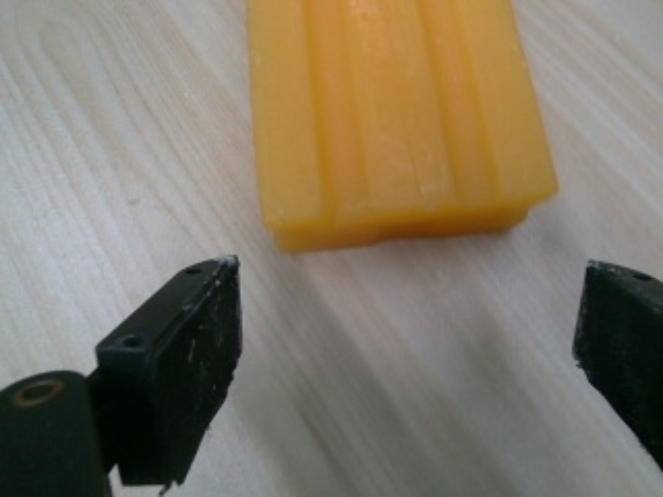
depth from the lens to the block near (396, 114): 10.8 centimeters
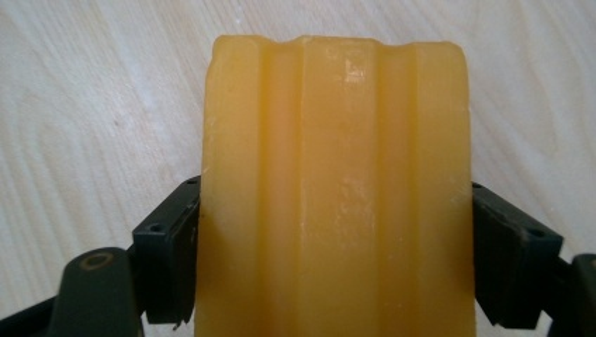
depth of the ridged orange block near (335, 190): 7.5 centimeters
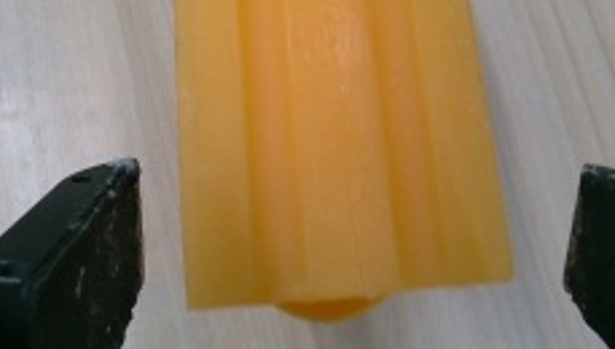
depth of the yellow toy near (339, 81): 13.2 centimeters
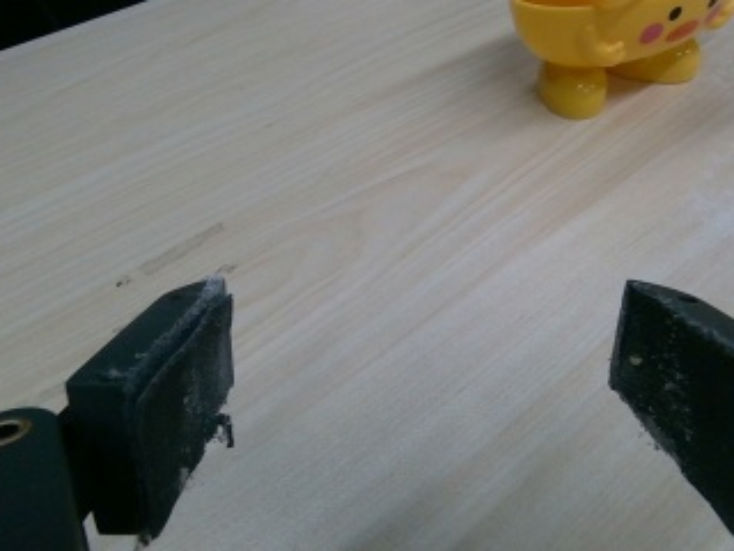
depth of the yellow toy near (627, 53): 22.5 centimeters
